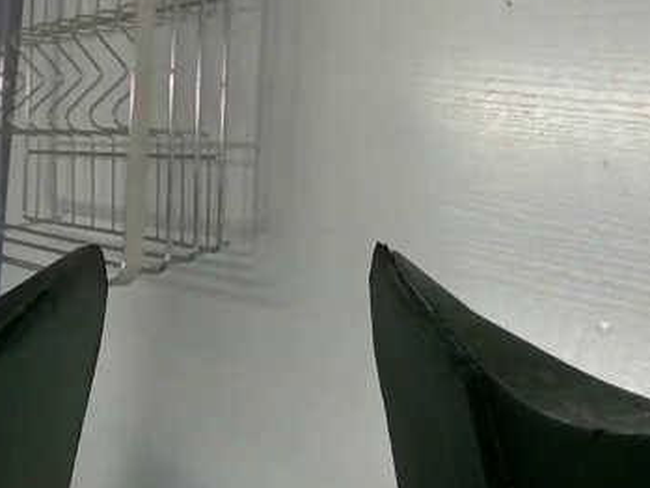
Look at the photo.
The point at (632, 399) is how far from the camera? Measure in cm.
Roughly 8.2 cm.
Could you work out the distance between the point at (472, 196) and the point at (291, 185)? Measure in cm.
Straight line: 13.1 cm.
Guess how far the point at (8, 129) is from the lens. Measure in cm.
Estimated at 73.1 cm.
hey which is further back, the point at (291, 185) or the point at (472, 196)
The point at (291, 185) lies farther out.
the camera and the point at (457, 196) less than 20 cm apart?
no
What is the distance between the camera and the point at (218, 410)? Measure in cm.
53.4 cm, roughly.
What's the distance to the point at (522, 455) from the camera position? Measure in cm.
Roughly 6.5 cm.
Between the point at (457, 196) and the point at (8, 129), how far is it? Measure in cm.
~52.8 cm
